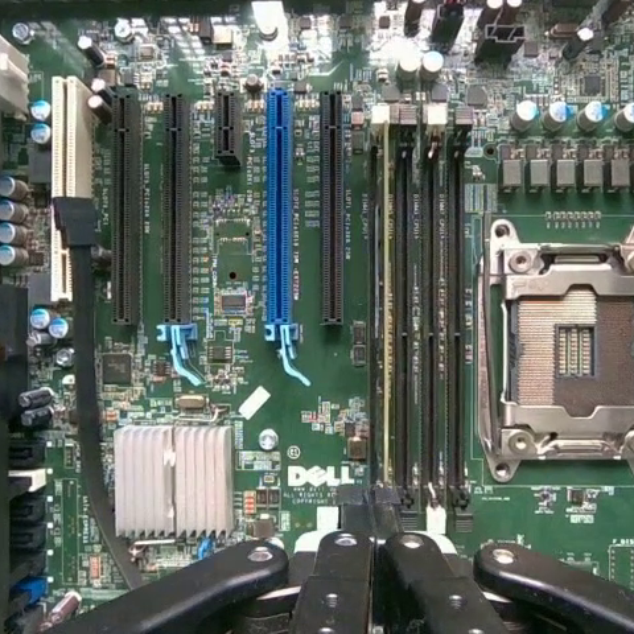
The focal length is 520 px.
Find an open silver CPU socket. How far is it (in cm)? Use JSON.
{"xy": [575, 349], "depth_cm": 20.5}
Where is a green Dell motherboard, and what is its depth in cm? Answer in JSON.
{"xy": [239, 252], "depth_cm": 21.0}
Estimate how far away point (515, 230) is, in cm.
20.8
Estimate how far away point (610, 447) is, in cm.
20.2
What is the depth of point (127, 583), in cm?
20.3
